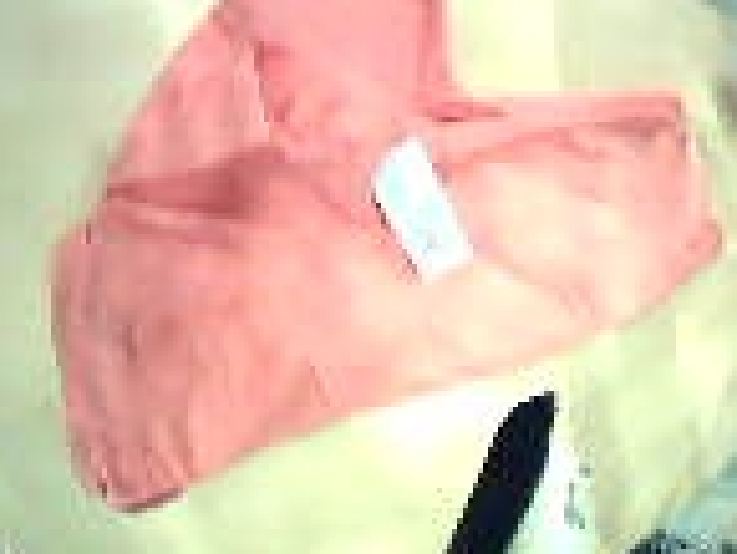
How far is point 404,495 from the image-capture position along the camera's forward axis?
308mm

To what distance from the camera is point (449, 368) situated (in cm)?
27.4

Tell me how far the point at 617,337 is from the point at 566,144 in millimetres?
209

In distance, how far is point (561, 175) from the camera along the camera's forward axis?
0.287 metres

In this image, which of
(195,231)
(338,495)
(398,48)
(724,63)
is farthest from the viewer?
(724,63)

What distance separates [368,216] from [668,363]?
0.385m

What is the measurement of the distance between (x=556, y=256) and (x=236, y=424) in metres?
0.257

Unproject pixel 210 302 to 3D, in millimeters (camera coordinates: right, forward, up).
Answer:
(-89, 225, -17)

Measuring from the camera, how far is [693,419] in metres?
0.388

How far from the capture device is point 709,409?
0.396 m

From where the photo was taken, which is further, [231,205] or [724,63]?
[724,63]

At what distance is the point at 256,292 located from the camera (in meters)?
0.231

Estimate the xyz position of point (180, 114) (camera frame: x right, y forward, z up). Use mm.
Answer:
(-111, 205, 81)

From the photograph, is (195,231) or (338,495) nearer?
(195,231)

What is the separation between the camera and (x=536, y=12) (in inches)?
10.99

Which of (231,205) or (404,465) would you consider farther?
(404,465)

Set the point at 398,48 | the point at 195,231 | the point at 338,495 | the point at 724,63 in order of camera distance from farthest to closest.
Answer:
the point at 724,63 → the point at 338,495 → the point at 398,48 → the point at 195,231

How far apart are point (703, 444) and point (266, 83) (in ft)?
2.163

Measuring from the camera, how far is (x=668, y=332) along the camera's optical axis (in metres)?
0.358

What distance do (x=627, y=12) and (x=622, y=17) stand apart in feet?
0.053

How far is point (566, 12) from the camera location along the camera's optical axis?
286mm

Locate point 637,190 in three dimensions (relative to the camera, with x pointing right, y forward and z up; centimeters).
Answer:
(26.9, 32.0, 7.8)

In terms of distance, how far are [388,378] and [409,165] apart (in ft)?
0.454
